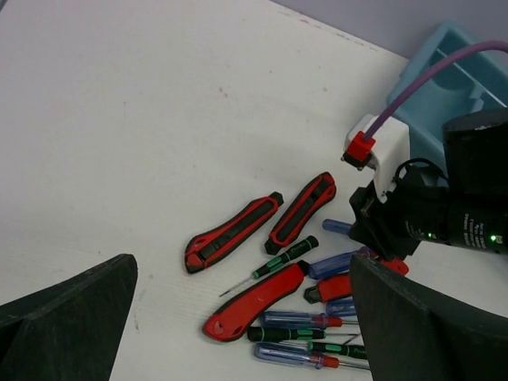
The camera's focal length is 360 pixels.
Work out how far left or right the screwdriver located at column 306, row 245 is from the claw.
Close to 7.1 centimetres to the right.

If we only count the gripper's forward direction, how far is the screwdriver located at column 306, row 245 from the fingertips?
Roughly 18.5 centimetres.

